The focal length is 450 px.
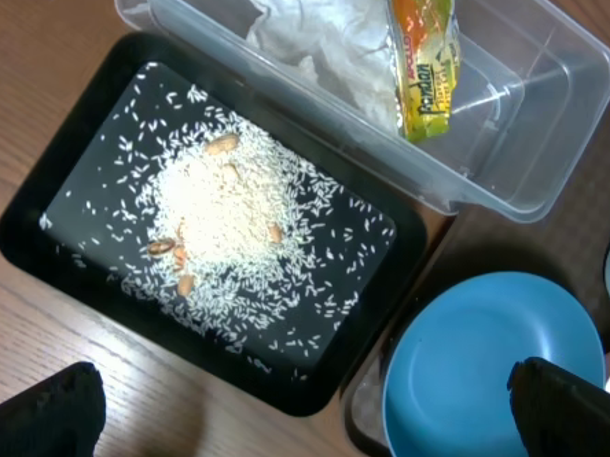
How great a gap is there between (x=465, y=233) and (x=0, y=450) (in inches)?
15.19

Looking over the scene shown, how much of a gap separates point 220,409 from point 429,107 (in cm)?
29.9

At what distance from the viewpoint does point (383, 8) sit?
32.0cm

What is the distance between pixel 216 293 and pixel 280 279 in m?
0.05

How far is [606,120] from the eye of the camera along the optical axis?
1.371 feet

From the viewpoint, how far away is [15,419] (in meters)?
0.07

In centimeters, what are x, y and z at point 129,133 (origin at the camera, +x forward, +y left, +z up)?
(34.1, 13.4, 7.3)

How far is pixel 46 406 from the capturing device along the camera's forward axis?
75 millimetres

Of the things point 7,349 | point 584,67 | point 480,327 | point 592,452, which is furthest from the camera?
point 480,327

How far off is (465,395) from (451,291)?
4.26 inches

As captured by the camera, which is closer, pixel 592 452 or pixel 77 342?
pixel 592 452

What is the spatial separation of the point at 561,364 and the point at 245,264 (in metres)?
0.30

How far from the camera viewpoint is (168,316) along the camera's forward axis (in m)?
0.36

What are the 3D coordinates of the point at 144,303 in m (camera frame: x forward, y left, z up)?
(0.354, 0.127, -0.060)

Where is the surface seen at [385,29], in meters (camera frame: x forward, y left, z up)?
(0.325, -0.059, 0.146)

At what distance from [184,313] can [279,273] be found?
0.08 metres

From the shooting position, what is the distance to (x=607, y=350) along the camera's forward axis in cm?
43.5

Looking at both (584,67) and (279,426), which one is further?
(279,426)

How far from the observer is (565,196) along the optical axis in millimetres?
416

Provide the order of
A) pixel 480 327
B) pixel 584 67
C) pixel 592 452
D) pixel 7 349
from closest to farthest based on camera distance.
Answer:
pixel 592 452
pixel 584 67
pixel 7 349
pixel 480 327

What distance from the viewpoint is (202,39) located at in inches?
11.86

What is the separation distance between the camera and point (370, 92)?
0.34m

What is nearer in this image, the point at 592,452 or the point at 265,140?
the point at 592,452
